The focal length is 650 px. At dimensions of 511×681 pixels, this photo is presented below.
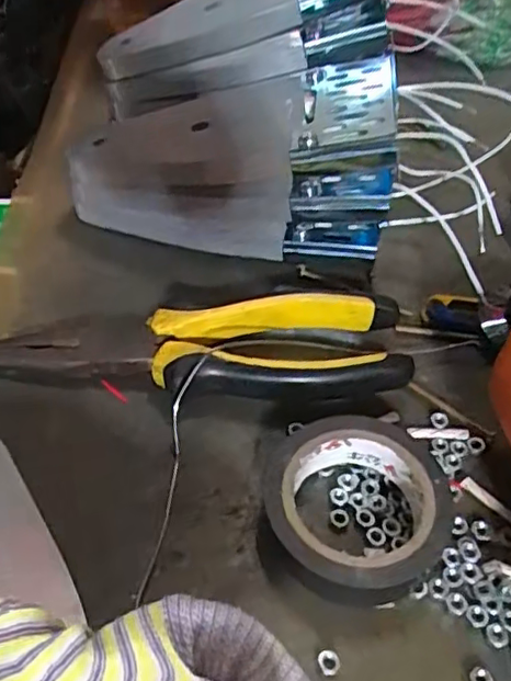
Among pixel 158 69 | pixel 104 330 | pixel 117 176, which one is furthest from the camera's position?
pixel 158 69

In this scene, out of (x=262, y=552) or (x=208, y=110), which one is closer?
(x=262, y=552)

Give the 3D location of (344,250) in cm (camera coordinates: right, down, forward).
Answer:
(4.2, -4.2, 30.8)

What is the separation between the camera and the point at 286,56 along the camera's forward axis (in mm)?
348

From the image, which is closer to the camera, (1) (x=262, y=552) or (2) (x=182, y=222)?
(1) (x=262, y=552)

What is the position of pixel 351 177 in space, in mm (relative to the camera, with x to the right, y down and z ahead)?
(42, -72, 291)

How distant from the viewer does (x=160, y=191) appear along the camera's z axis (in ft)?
0.979

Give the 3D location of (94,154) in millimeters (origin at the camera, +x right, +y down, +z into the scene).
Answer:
(-79, -92, 315)

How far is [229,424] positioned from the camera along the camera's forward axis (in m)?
0.263

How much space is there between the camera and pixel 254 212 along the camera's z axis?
0.299 meters

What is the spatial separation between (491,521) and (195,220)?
182 millimetres

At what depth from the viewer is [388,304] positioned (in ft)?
0.926

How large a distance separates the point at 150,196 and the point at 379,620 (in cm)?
20.5

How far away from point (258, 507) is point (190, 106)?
20.3 centimetres

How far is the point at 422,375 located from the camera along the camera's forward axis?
0.289m

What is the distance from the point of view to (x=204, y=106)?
0.318 metres

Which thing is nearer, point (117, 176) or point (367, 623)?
point (367, 623)

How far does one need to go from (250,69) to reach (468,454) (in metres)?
0.220

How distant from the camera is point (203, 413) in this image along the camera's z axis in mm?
267

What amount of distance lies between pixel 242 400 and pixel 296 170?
10.3cm

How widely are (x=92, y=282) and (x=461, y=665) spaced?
21.8cm

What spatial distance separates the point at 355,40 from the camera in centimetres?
34.0

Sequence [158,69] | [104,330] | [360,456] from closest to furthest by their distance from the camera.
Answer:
1. [360,456]
2. [104,330]
3. [158,69]
